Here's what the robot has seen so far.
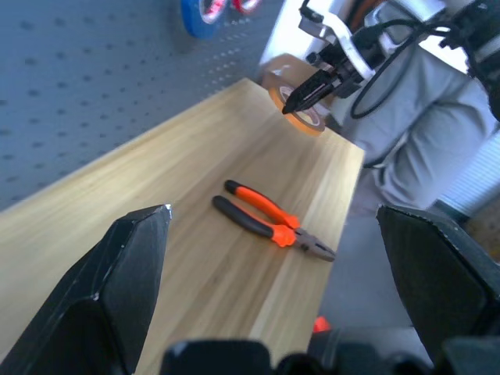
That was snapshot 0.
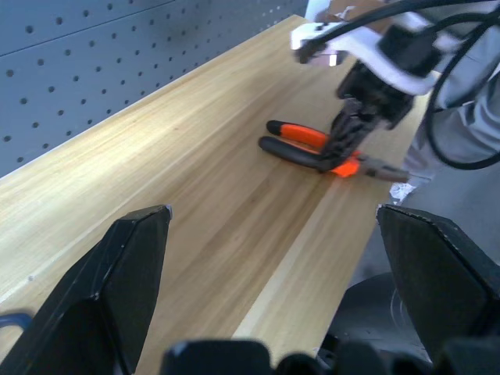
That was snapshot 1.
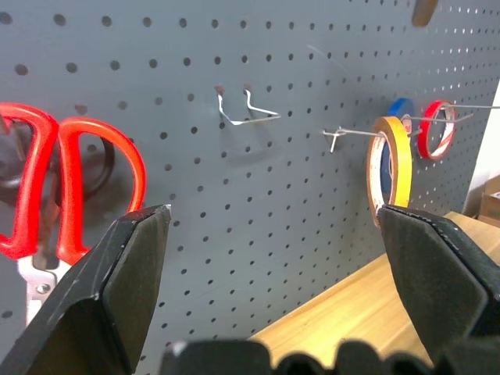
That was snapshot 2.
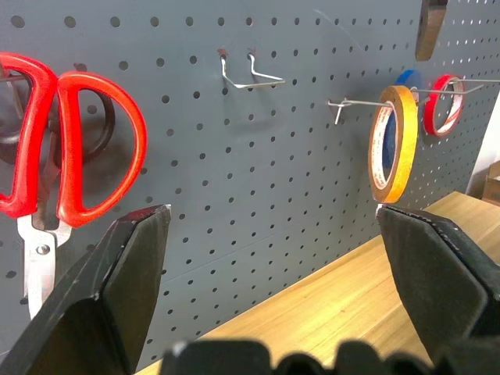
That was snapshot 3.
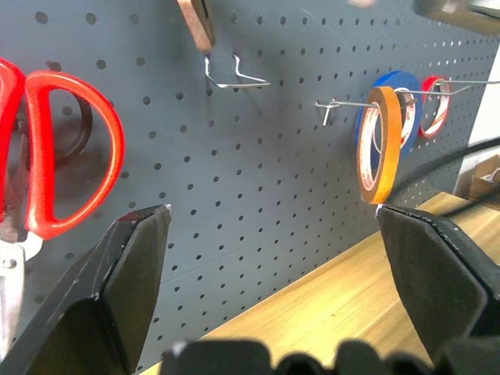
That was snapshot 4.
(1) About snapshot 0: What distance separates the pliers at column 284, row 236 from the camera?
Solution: ~13.5 inches
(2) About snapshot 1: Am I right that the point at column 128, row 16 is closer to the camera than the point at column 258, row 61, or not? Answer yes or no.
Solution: yes
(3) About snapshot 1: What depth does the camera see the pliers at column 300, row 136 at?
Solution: ~12.9 inches
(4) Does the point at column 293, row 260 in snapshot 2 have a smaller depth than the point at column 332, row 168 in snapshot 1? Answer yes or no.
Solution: no
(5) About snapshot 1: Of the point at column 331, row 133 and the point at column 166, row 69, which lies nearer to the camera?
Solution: the point at column 331, row 133
